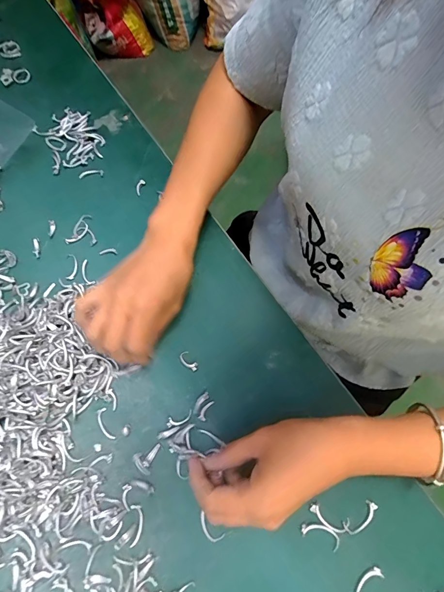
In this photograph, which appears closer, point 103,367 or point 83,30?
point 103,367

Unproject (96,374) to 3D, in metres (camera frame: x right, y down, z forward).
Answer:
(-0.119, 0.075, 0.331)

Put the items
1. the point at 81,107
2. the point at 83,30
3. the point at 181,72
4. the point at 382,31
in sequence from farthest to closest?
the point at 181,72, the point at 83,30, the point at 81,107, the point at 382,31

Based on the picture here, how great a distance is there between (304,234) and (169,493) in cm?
25.2

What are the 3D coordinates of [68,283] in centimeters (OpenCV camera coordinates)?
(-16.2, -1.3, 37.0)

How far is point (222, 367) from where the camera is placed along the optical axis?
0.341 metres

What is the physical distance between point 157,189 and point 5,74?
0.295 meters

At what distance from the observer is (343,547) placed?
0.283m

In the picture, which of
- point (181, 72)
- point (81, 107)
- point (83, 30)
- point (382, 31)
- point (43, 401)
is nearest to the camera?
point (382, 31)

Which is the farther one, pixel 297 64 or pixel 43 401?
pixel 43 401

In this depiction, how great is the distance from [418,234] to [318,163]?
0.081 m

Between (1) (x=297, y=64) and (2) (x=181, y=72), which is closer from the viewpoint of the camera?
(1) (x=297, y=64)

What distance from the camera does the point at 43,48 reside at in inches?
19.77

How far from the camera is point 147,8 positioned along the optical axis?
4.979 feet

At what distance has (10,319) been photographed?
13.60 inches

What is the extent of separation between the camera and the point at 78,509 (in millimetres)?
293

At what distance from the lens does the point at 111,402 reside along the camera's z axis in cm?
32.7

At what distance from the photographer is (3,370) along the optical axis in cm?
32.4

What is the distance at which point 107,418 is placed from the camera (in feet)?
1.057

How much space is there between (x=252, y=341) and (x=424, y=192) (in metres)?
0.202

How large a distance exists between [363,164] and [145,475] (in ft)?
0.973

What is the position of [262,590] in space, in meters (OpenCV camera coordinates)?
(0.032, 0.229, 0.273)

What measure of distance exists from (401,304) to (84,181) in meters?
0.371
